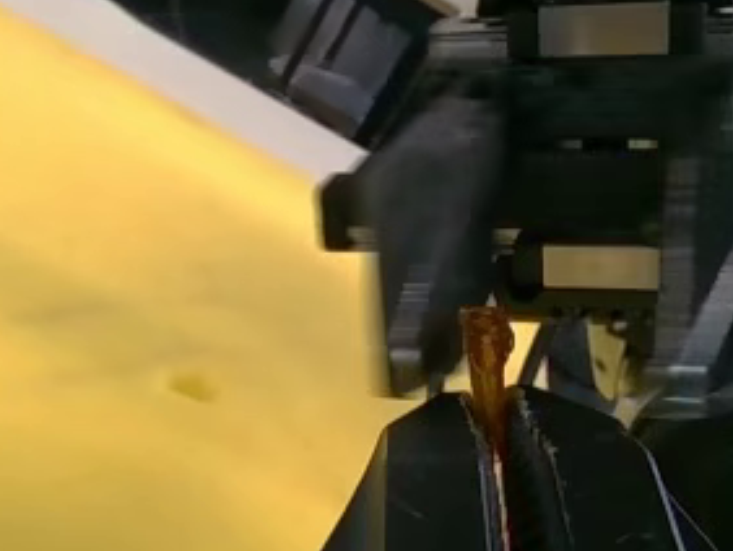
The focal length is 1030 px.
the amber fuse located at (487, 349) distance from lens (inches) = 4
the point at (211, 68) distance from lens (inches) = 27
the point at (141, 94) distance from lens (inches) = 23
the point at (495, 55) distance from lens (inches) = 6
